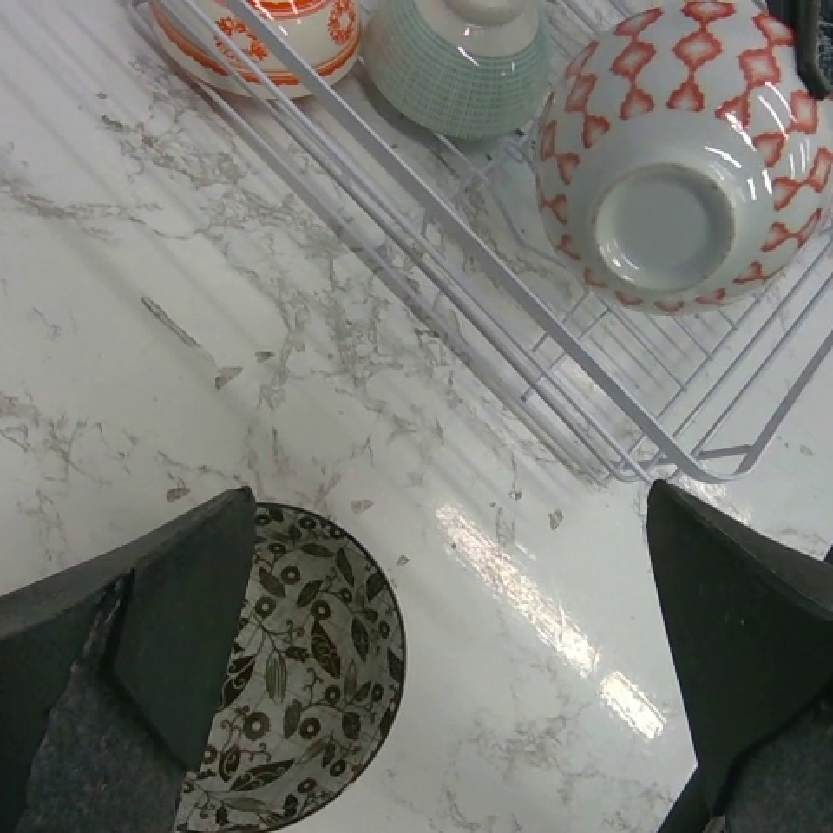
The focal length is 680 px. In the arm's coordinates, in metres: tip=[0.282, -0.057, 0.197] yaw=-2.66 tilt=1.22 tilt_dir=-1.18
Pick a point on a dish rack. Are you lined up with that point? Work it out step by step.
Dish rack: at (575, 386)
Going straight down, the gripper lands at: (372, 569)
Offset right in the picture ≈ 0.120 m
Offset up in the picture ≈ 0.113 m
Picture right, in the arm's axes = (cos(yaw), sin(yaw)) = (cos(-2.66), sin(-2.66)) = (-0.886, -0.463)
Picture up, in the arm's axes = (-sin(yaw), cos(yaw)) = (0.463, -0.886)
Move = offset right * picture right + offset up * picture up = 0.120 * (-0.886, -0.463) + 0.113 * (0.463, -0.886) = (-0.054, -0.156) m
Target = tip + move = (0.282, -0.057) + (-0.054, -0.156) = (0.228, -0.213) m
Distance to move = sqrt((-0.054)^2 + (-0.156)^2) = 0.165 m
Lined up (within 0.02 m)? 0.165 >= 0.02, so no
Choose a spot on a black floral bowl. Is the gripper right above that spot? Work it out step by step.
Black floral bowl: at (313, 686)
Going straight down, the gripper lands at: (372, 569)
Offset right in the picture ≈ -0.018 m
Offset up in the picture ≈ -0.046 m
Picture right, in the arm's axes = (cos(yaw), sin(yaw)) = (cos(-2.66), sin(-2.66)) = (-0.886, -0.463)
Picture up, in the arm's axes = (-sin(yaw), cos(yaw)) = (0.463, -0.886)
Move = offset right * picture right + offset up * picture up = -0.018 * (-0.886, -0.463) + (-0.046) * (0.463, -0.886) = (-0.005, 0.049) m
Target = tip + move = (0.282, -0.057) + (-0.005, 0.049) = (0.277, -0.008) m
Distance to move = sqrt((-0.005)^2 + 0.049^2) = 0.049 m
Lined up (within 0.02 m)? 0.049 >= 0.02, so no
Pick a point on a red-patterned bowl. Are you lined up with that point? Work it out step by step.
Red-patterned bowl: at (691, 160)
Going straight down, the gripper lands at: (372, 569)
Offset right in the picture ≈ 0.085 m
Offset up in the picture ≈ 0.120 m
Picture right, in the arm's axes = (cos(yaw), sin(yaw)) = (cos(-2.66), sin(-2.66)) = (-0.886, -0.463)
Picture up, in the arm's axes = (-sin(yaw), cos(yaw)) = (0.463, -0.886)
Move = offset right * picture right + offset up * picture up = 0.085 * (-0.886, -0.463) + 0.120 * (0.463, -0.886) = (-0.020, -0.146) m
Target = tip + move = (0.282, -0.057) + (-0.020, -0.146) = (0.262, -0.203) m
Distance to move = sqrt((-0.020)^2 + (-0.146)^2) = 0.147 m
Lined up (within 0.02 m)? 0.147 >= 0.02, so no
